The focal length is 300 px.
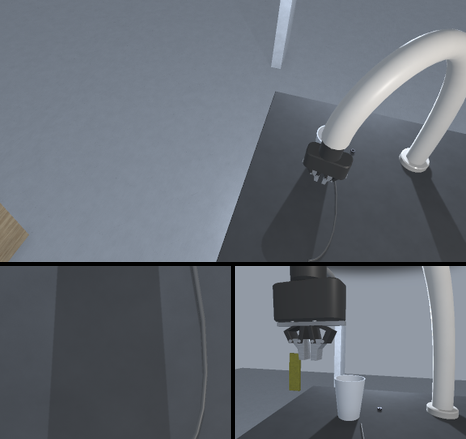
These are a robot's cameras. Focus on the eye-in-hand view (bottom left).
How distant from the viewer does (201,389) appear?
0.311 metres

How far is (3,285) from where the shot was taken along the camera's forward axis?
297 millimetres

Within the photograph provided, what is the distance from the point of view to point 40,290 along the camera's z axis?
29.7cm

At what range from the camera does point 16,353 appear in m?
0.310

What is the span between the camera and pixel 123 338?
30.5 centimetres

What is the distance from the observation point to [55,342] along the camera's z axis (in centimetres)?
30.7

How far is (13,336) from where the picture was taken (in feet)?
1.007

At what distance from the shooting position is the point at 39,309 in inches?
11.85

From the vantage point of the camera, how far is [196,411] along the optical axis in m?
0.318
